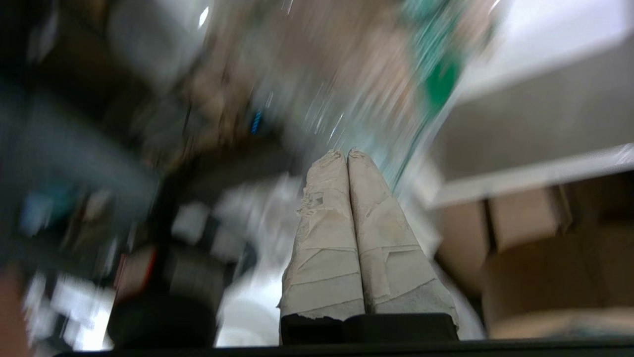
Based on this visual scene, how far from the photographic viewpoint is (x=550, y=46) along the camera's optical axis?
1.125ft

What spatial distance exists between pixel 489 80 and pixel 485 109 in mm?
38

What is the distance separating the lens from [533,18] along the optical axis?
1.064 ft

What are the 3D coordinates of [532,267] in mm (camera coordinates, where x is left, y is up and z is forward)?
(-427, -175, 633)

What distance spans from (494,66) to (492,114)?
0.060 meters

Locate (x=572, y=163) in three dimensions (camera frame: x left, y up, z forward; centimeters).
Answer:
(-24.5, 1.5, 30.5)

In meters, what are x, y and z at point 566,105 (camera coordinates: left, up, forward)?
(-0.269, 0.080, 0.343)

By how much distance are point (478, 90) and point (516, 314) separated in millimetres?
473

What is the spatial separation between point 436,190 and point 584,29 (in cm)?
21.7

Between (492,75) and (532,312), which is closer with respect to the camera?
(492,75)

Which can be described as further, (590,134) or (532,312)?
(532,312)

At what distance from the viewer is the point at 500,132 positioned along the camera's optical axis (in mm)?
379

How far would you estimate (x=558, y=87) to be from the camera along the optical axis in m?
0.364

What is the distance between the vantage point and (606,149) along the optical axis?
0.293 m

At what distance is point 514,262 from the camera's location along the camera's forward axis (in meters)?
0.657

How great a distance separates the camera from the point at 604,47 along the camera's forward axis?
1.083 ft

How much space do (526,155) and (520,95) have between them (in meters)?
0.095

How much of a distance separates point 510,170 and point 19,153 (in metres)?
0.442

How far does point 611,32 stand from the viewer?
0.319 metres

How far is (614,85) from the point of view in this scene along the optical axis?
323mm
